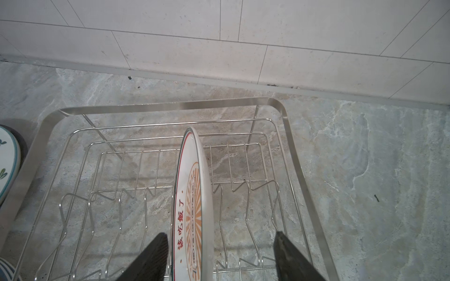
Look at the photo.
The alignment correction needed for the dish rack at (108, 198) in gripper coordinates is 0.181 m left and 0.099 m down.
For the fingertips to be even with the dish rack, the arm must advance 0.146 m.
